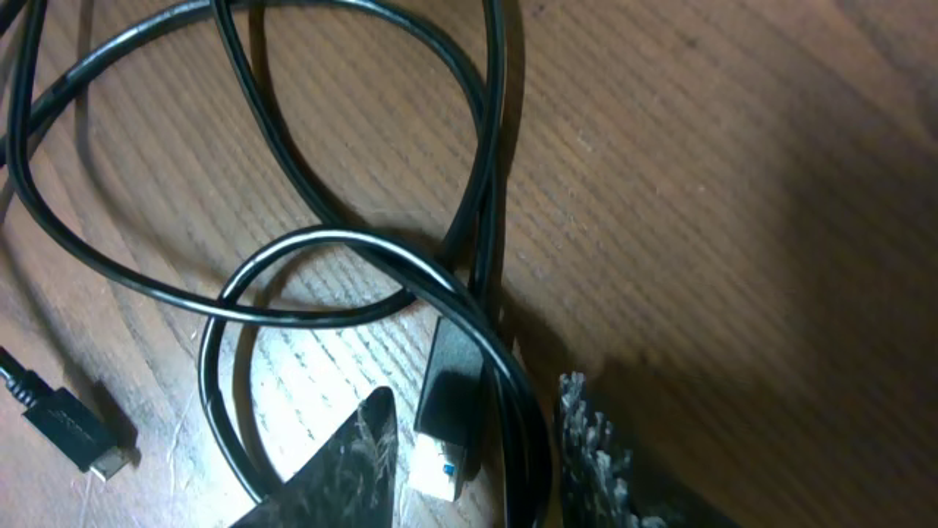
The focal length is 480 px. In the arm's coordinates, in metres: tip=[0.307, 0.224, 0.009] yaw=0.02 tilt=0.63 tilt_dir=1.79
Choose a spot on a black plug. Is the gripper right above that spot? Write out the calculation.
Black plug: at (56, 412)
Where the gripper would land: (471, 428)
Offset right in the image ≈ -0.106 m
Offset up in the image ≈ 0.000 m
Image right, in the arm's axes = (cos(yaw), sin(yaw)) = (cos(0.02), sin(0.02)) = (1.000, 0.020)
Image up, in the arm's axes = (-sin(yaw), cos(yaw)) = (-0.020, 1.000)
Move = offset right * image right + offset up * image up = -0.106 * (1.000, 0.020) + 0.000 * (-0.020, 1.000) = (-0.106, -0.002) m
New position = tip + move = (0.307, 0.224) + (-0.106, -0.002) = (0.201, 0.222) m
Length of the move = sqrt((-0.106)^2 + (-0.002)^2) = 0.106 m
Lined up (within 0.02 m)? 0.106 >= 0.02, so no
